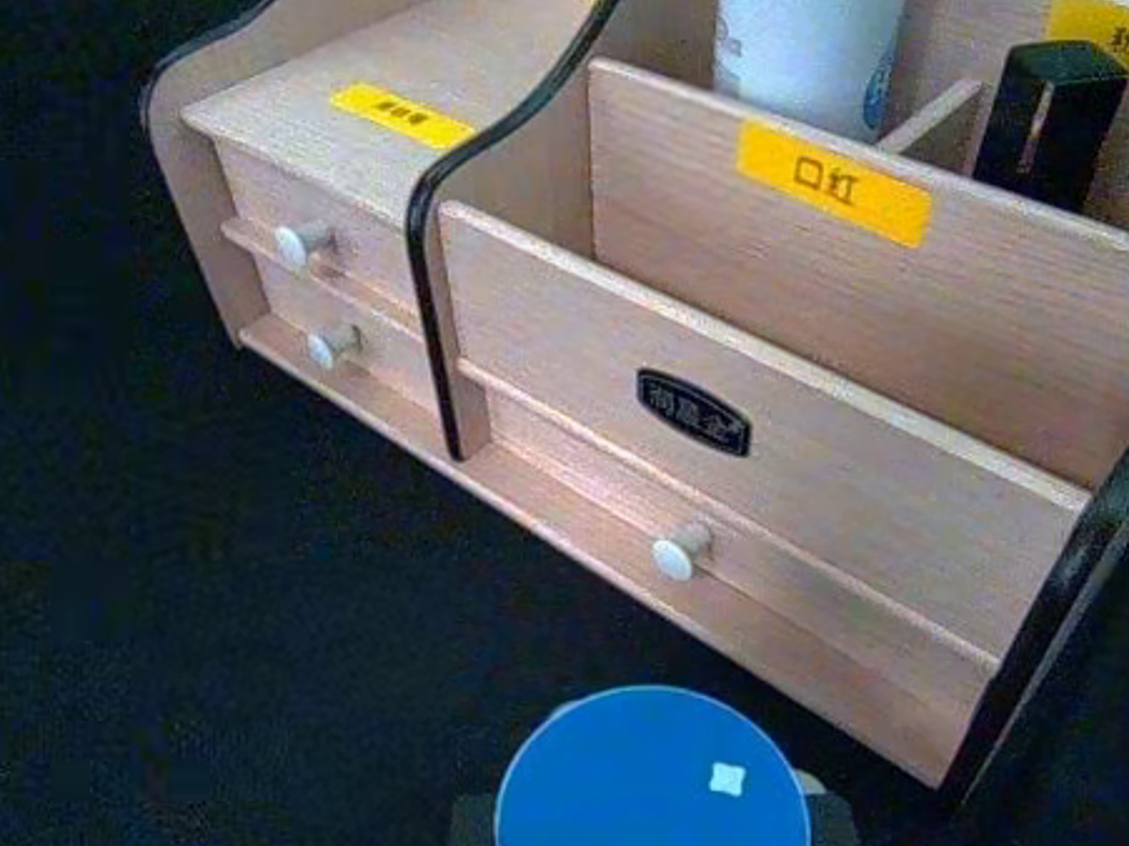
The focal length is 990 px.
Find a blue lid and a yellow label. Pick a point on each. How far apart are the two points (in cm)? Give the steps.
Blue lid: at (652, 822), depth ≈ 15.0 cm
Yellow label: at (787, 163), depth ≈ 22.9 cm
Gap across the image ≈ 13.4 cm
Depth gap = 22.9 − 15.0 = 7.9 cm
Distance = √(gap across the image² + depth gap²) = √(13.4² + 7.9²) = 15.6 cm
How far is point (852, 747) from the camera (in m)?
0.24
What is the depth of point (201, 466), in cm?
30.6
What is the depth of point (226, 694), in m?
0.25
